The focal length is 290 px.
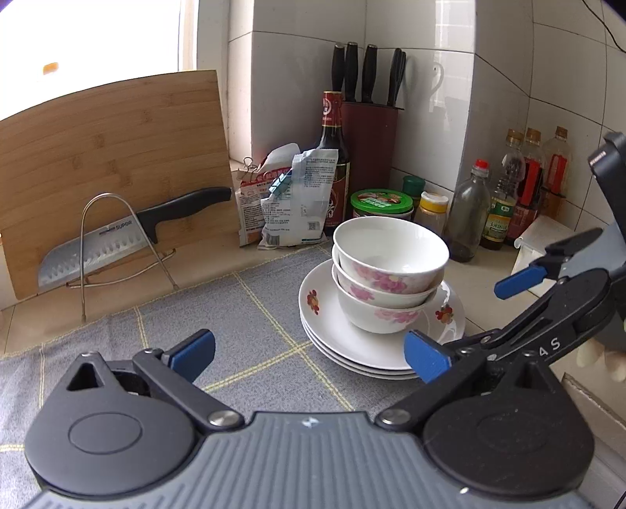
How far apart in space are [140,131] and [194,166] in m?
0.093

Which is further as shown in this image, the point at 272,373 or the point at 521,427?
the point at 272,373

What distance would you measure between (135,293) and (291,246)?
0.250m

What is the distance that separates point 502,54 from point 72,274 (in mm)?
765

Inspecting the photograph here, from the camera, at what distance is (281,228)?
0.442 meters

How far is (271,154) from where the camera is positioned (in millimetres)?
463

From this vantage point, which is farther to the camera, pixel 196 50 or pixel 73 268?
pixel 196 50

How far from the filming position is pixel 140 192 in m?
0.320

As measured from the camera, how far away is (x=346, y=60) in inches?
17.14

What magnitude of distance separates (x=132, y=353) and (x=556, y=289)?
376mm

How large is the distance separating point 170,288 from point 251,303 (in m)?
0.119

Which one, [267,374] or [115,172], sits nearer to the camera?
[267,374]

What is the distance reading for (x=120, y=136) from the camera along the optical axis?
0.292 metres

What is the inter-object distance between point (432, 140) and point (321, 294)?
1.127 ft

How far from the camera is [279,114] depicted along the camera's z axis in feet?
1.502

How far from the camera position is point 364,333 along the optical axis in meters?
0.298

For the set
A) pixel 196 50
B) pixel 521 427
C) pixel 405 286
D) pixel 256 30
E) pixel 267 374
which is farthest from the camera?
pixel 196 50

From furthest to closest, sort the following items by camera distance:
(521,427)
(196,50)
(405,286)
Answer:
(196,50) > (405,286) > (521,427)

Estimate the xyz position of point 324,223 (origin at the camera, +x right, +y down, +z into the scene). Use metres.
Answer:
(0.026, -0.066, 0.489)

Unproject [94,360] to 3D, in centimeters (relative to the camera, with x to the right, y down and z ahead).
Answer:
(-7.1, 3.2, 7.3)

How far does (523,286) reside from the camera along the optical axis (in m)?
0.203

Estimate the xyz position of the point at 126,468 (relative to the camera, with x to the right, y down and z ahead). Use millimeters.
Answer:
(-32, 36, 34)

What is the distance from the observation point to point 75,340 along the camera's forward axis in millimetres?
262
